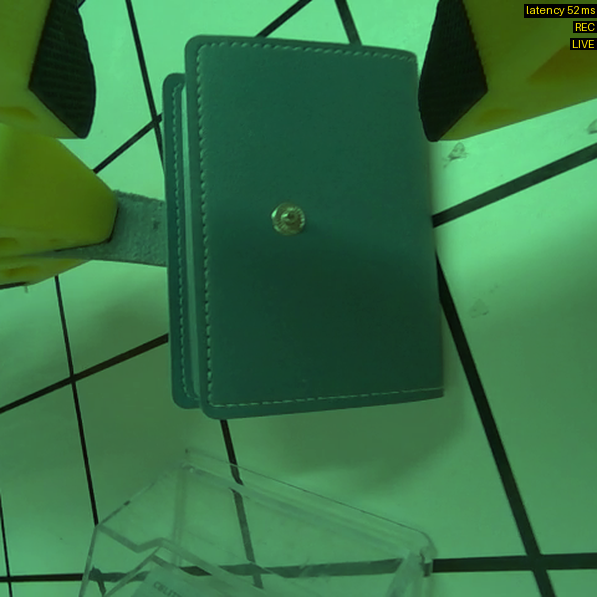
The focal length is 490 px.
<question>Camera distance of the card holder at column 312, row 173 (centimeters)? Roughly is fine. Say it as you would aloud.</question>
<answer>fourteen centimetres</answer>
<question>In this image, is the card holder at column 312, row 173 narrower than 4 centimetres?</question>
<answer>no</answer>
